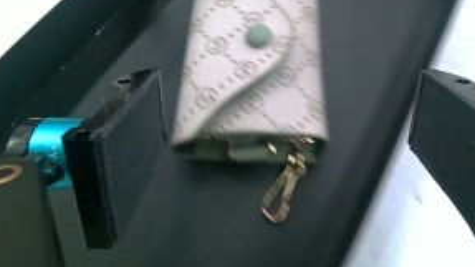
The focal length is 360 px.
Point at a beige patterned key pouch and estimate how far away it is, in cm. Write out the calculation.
Location: (250, 118)
Edge pixels: (185, 67), (322, 89)
Size in pixels = √((322 - 185)² + (89 - 67)²) = 139 px
Physical size ≈ 5.6 cm
Distance = focal length × physical size / size in pixels = 360 × 5.6 / 139 = 14.5 cm
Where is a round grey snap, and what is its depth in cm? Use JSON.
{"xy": [257, 33], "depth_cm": 14.0}
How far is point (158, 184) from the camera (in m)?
0.15
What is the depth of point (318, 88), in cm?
14.6
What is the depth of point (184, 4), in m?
0.20
